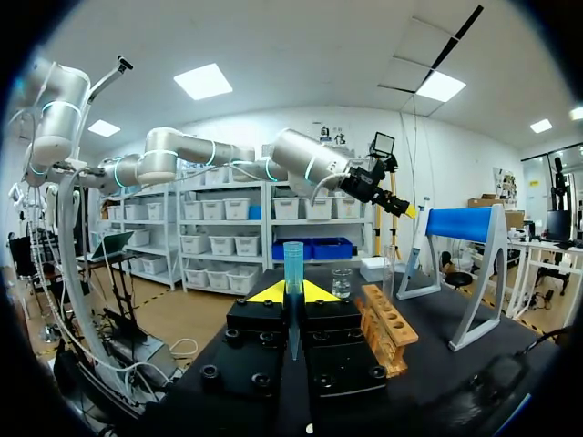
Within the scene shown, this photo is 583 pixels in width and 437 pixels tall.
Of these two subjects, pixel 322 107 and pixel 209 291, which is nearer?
pixel 209 291

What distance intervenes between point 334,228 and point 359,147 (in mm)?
1191

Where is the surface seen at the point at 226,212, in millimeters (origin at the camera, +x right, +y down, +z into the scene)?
(-772, -10, 2056)

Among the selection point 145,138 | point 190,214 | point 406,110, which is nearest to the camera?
point 190,214

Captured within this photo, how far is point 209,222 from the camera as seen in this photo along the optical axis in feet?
6.83

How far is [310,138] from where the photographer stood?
1.464 ft

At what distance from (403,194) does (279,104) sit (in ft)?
7.29

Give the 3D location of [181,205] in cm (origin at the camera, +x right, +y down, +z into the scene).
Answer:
(-158.9, -11.4, 235.3)

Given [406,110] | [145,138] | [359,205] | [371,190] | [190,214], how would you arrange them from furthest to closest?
[145,138] → [406,110] → [190,214] → [359,205] → [371,190]

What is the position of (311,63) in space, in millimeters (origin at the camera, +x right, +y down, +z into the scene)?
(168, -1622, 1607)

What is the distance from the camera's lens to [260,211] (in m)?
2.10

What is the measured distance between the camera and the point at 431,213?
0.43 metres

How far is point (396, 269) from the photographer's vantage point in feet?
2.25

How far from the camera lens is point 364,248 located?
7.882ft

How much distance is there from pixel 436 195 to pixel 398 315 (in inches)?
118.16

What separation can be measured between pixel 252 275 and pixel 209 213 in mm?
888

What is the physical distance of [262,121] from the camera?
2594mm

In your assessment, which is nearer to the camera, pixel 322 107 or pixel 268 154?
pixel 268 154

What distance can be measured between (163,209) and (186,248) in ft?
2.16

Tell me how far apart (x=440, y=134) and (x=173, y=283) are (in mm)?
4793

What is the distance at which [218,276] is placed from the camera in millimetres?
2045

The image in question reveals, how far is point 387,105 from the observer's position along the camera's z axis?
232.3 cm

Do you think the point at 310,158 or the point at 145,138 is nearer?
the point at 310,158
